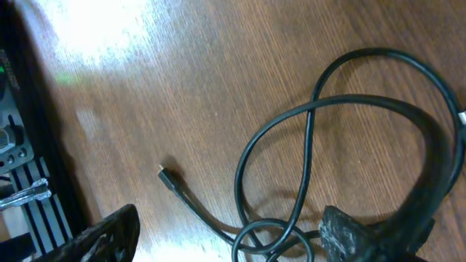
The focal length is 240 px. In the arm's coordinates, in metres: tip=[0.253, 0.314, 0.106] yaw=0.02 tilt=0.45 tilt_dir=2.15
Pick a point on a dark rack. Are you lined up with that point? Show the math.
Dark rack: at (22, 183)
Going straight down, the gripper lands at: (264, 164)
Error right in the image ≈ -0.268 m
Error up in the image ≈ -0.033 m
Image right, in the arm's axes = (cos(yaw), sin(yaw)) = (cos(0.02), sin(0.02)) = (1.000, 0.020)
Image up, in the arm's axes = (-sin(yaw), cos(yaw)) = (-0.020, 1.000)
Move = error right × image right + error up × image up = -0.268 × (1.000, 0.020) + (-0.033) × (-0.020, 1.000) = (-0.267, -0.038) m
New position = tip + move = (0.253, 0.314) + (-0.267, -0.038) = (-0.014, 0.276) m
Length of the move = √((-0.267)² + (-0.038)²) = 0.270 m
Lined up (within 0.02 m)? 0.270 ≥ 0.02, so no
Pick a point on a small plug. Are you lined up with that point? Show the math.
Small plug: at (166, 175)
Going straight down, the gripper lands at: (264, 164)
Error right in the image ≈ -0.092 m
Error up in the image ≈ -0.014 m
Image right, in the arm's axes = (cos(yaw), sin(yaw)) = (cos(0.02), sin(0.02)) = (1.000, 0.020)
Image up, in the arm's axes = (-sin(yaw), cos(yaw)) = (-0.020, 1.000)
Move = error right × image right + error up × image up = -0.092 × (1.000, 0.020) + (-0.014) × (-0.020, 1.000) = (-0.092, -0.016) m
New position = tip + move = (0.253, 0.314) + (-0.092, -0.016) = (0.161, 0.298) m
Length of the move = √((-0.092)² + (-0.016)²) = 0.093 m
Lined up (within 0.02 m)? 0.093 ≥ 0.02, so no
